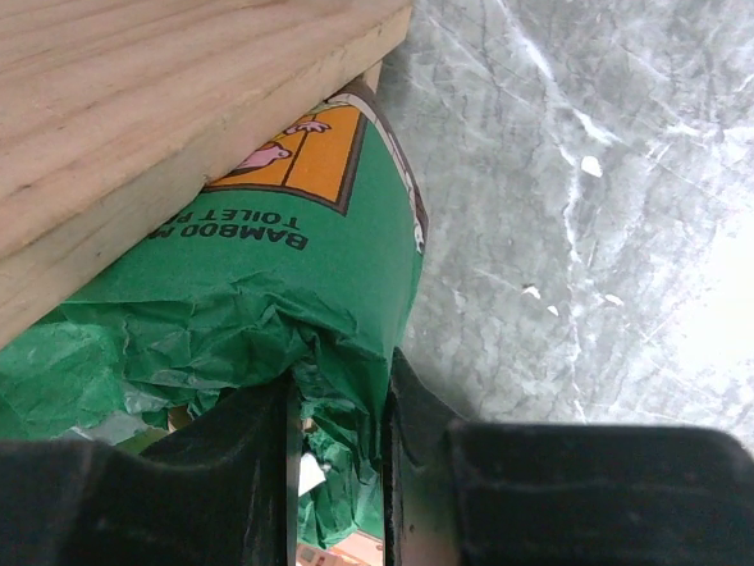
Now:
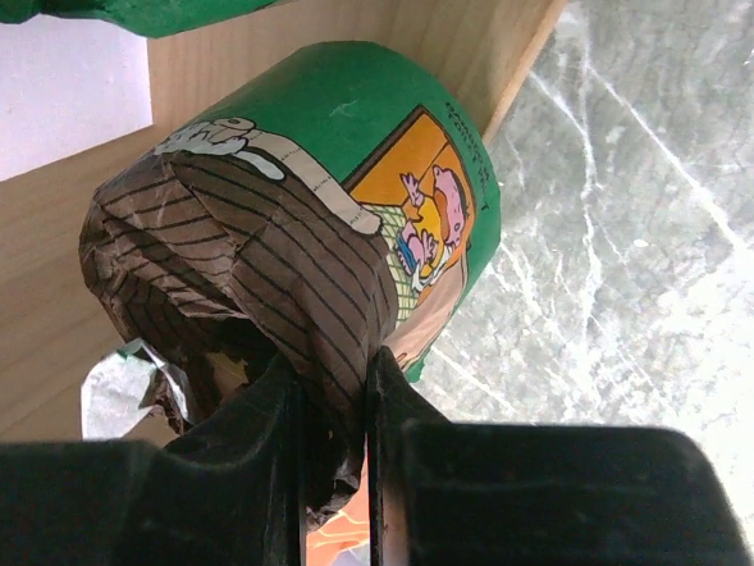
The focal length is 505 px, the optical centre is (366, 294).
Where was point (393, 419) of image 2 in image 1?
on the gripper
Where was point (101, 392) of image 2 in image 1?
out of view
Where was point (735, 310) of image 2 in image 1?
hidden
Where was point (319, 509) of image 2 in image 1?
on the gripper
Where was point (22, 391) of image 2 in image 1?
out of view
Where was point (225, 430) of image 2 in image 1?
on the gripper
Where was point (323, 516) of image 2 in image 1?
moved
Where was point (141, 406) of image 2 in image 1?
out of view
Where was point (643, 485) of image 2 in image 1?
on the gripper
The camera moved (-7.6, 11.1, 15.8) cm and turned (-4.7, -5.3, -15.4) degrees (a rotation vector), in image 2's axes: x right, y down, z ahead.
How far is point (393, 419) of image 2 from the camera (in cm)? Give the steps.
In image 1: it moves with the camera, so can't triangulate
Depth ~ 8.8 cm
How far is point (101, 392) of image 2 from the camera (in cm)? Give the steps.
In image 1: out of view, so can't triangulate
Depth ~ 14.1 cm
